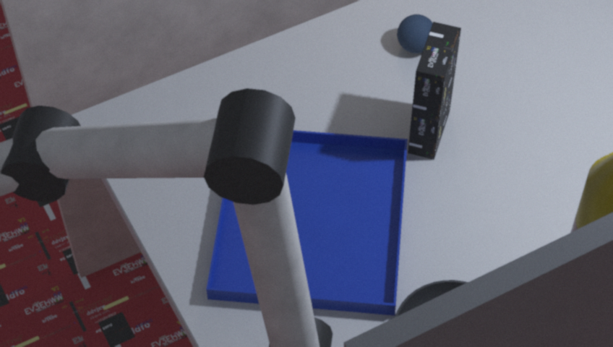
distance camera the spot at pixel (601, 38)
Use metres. 1.84
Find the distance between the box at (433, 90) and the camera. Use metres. 1.60
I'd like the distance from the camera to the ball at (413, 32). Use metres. 1.78
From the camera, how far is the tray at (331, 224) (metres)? 1.64
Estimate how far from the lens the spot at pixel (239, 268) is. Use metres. 1.60
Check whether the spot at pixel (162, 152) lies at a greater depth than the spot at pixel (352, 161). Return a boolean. false
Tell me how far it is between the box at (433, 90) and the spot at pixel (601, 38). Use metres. 0.38
